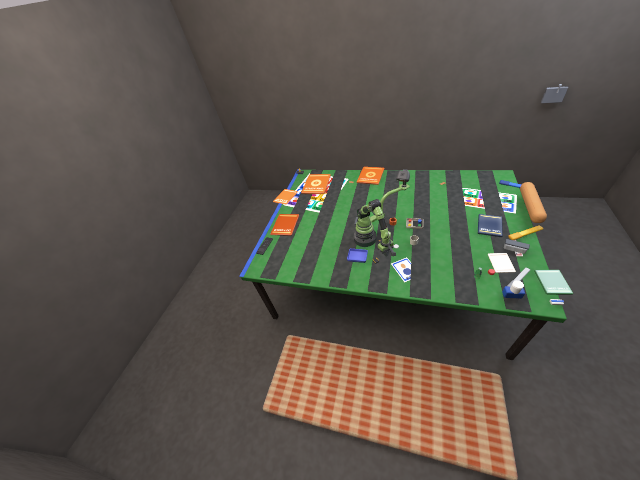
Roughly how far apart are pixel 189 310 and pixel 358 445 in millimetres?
2051

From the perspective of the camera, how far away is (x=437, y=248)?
202.5 centimetres

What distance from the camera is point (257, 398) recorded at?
7.255ft

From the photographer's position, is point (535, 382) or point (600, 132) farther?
point (600, 132)

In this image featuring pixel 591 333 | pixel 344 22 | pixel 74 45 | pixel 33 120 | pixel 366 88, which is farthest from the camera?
pixel 366 88

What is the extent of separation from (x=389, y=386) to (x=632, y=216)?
290.3 centimetres

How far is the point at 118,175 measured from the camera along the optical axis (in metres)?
2.38

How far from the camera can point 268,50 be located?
2848 mm

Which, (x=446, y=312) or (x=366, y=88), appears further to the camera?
(x=366, y=88)

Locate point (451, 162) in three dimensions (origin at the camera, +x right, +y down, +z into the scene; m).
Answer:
(1.538, -0.906, 3.222)

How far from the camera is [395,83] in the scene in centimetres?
277.5

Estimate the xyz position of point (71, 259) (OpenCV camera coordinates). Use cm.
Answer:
(-188.3, 14.8, 208.8)

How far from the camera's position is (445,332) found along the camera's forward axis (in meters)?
2.34

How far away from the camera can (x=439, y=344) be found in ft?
7.47

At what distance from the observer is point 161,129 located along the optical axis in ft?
9.04

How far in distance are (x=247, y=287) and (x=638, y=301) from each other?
3488 mm

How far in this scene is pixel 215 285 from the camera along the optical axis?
3.10 meters

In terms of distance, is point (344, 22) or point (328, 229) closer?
point (328, 229)

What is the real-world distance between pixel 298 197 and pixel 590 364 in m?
2.66

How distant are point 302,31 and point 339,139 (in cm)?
113.2

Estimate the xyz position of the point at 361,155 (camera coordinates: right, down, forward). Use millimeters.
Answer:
(519, -1057, 3447)

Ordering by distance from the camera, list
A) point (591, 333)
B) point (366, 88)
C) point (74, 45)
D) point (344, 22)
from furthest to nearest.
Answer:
point (366, 88), point (344, 22), point (591, 333), point (74, 45)

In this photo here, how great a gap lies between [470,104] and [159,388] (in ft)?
12.90
